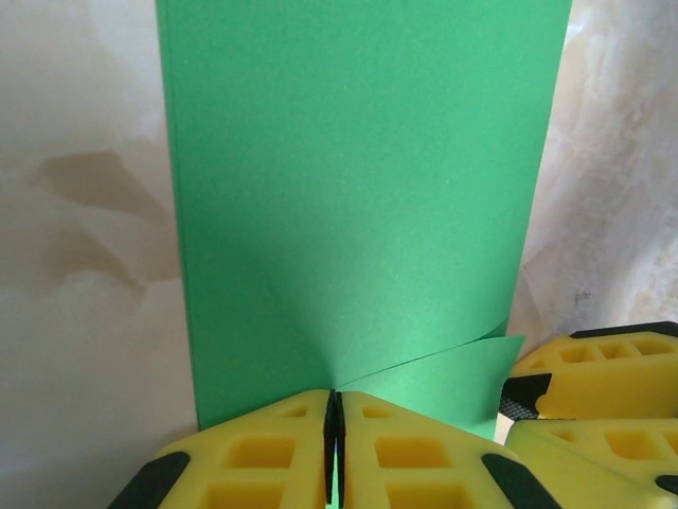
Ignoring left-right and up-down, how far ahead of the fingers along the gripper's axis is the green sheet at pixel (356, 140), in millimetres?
Roughly 11 mm ahead of the tips.
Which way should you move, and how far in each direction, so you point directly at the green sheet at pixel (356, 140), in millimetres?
I'd say 4 mm right and 57 mm up.
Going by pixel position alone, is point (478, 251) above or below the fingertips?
Point (478, 251) appears above the fingertips in the image.
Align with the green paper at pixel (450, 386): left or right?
Confirmed: right.
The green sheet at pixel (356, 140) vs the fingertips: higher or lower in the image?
In the image, the green sheet at pixel (356, 140) appears higher than the fingertips.
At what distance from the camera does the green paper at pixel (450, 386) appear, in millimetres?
Its depth is about 125 mm.
